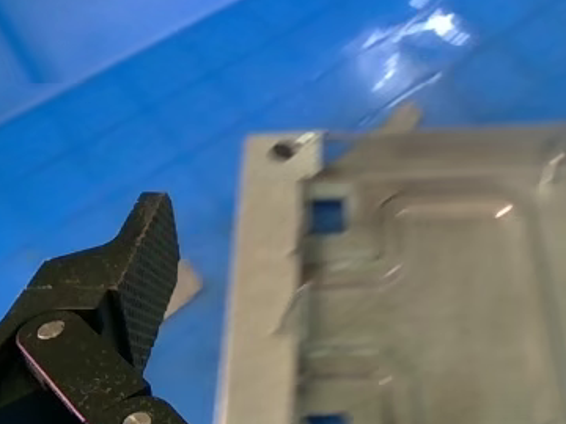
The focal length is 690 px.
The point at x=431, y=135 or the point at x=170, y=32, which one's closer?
The point at x=431, y=135.

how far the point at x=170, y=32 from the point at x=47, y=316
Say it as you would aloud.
Twenty-three centimetres.

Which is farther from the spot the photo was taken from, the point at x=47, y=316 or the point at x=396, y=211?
The point at x=396, y=211.

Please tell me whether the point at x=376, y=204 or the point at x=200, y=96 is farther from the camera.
The point at x=200, y=96.

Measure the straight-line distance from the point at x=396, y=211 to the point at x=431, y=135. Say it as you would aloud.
Three centimetres.

